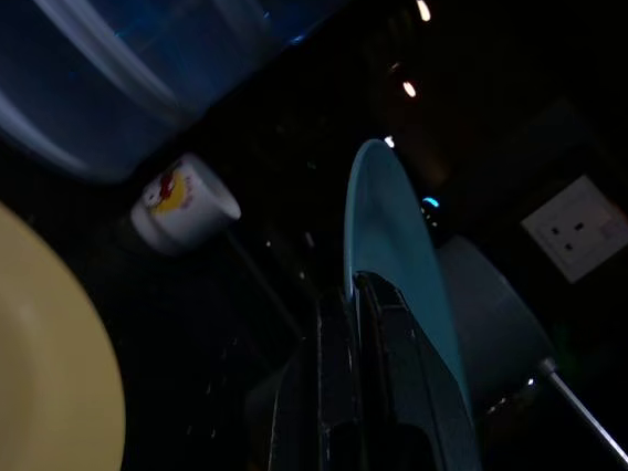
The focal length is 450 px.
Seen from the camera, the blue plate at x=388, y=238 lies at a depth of 0.214 meters.
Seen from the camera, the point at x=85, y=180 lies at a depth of 0.378 meters.
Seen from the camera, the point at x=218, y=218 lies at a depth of 0.394 meters.
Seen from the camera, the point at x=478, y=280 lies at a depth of 0.312 meters.
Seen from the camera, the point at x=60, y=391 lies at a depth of 0.205 meters.
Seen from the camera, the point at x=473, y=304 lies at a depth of 0.307 meters.
